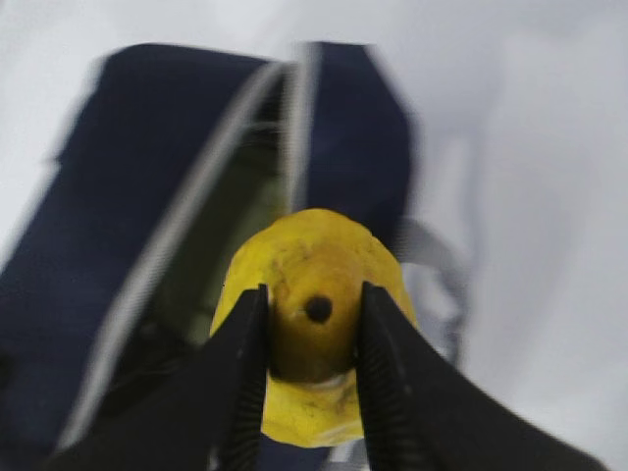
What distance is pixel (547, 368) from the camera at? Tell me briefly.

Maybe 31.5 centimeters.

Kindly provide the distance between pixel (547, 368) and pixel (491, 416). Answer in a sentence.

They're about 28.6 centimeters apart.

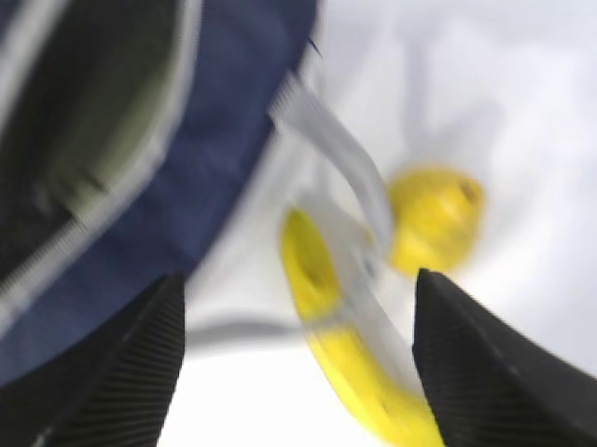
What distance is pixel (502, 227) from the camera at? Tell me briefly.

Maybe 28.0 centimeters.

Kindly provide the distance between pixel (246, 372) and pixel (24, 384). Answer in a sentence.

They're about 27.6 centimeters apart.

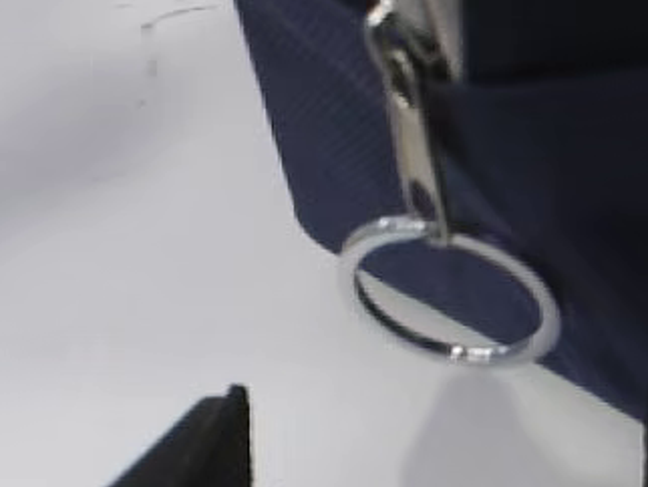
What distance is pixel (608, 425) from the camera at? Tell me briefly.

Maybe 18.7 centimeters.

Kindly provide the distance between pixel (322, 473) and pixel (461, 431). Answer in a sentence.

They're about 2.9 centimeters apart.

